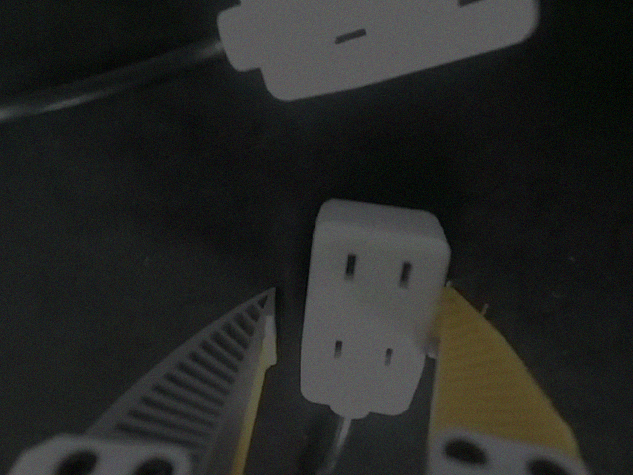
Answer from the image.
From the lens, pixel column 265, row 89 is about 109 mm away.
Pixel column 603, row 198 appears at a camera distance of 112 mm.
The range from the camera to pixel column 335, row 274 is 110 mm.
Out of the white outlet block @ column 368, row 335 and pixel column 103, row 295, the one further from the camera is pixel column 103, row 295.
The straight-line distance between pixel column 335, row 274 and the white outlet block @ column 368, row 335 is 19 mm.
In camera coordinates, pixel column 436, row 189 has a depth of 115 mm.
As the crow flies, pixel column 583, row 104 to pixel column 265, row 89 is 71 mm.
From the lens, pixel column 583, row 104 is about 104 mm away.
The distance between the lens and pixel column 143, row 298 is 137 mm.
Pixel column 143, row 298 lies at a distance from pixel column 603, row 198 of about 124 mm.
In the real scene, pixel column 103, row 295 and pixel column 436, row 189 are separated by 100 mm, point to point.
